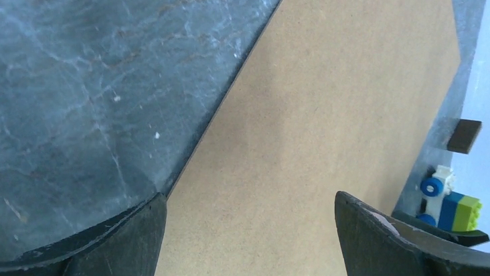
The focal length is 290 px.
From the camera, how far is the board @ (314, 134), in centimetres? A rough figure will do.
23 cm.
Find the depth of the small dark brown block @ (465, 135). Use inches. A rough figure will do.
18 in.
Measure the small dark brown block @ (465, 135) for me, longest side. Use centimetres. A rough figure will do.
6 cm.
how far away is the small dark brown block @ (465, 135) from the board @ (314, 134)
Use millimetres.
382 mm.
